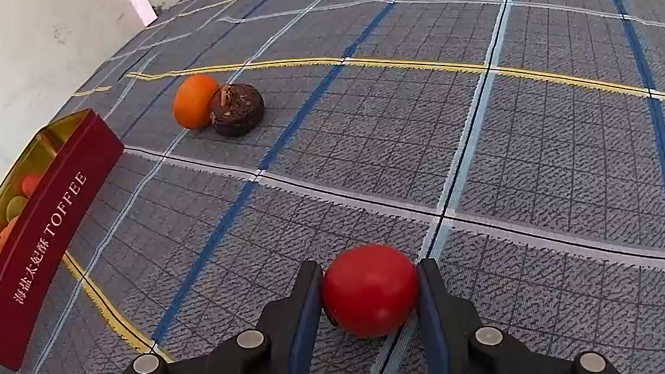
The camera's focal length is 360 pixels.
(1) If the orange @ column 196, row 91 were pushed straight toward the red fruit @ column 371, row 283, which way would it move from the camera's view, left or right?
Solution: right
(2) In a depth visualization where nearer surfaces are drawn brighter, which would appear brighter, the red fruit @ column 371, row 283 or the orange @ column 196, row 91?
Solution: the red fruit
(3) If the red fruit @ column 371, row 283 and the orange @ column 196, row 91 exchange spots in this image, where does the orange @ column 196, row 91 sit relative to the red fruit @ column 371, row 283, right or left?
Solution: right
